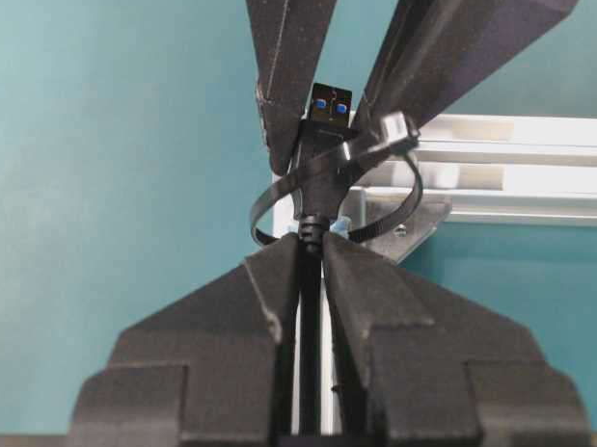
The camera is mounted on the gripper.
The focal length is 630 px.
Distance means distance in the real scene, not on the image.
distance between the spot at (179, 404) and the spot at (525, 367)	4.0 centimetres
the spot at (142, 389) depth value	6.9 centimetres
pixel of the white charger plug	no white charger plug in this image
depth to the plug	16.1 centimetres
